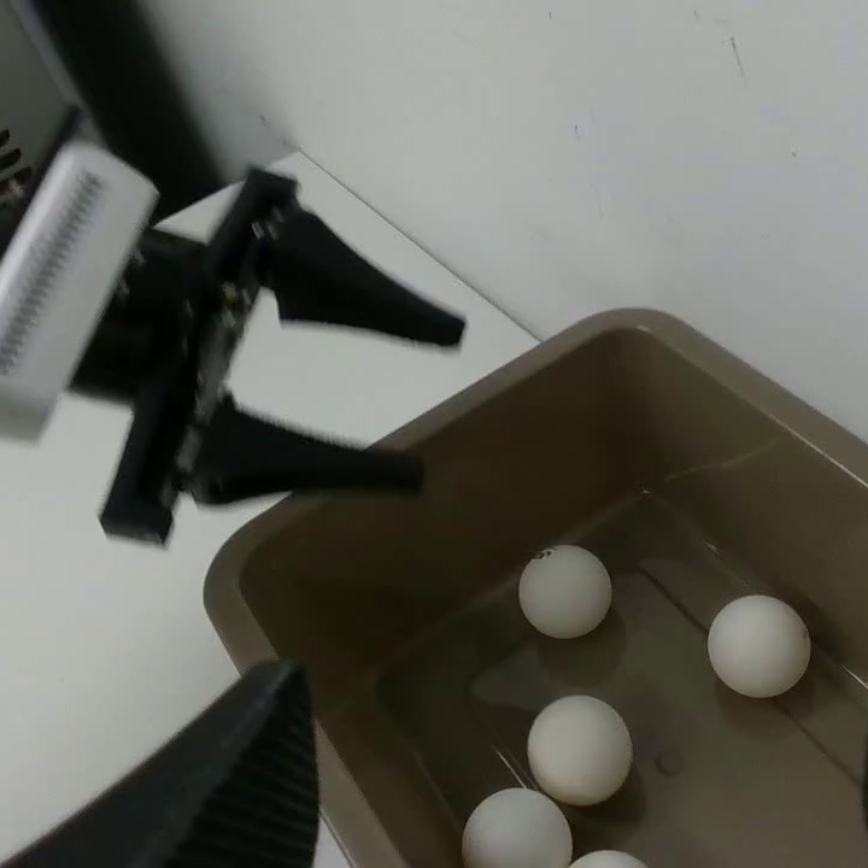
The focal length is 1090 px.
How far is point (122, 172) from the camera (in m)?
0.286
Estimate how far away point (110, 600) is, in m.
0.554
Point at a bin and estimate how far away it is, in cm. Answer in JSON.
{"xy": [434, 416], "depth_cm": 45.8}
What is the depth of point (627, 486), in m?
0.527
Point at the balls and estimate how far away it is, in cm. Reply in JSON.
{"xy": [578, 749], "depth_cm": 41.1}
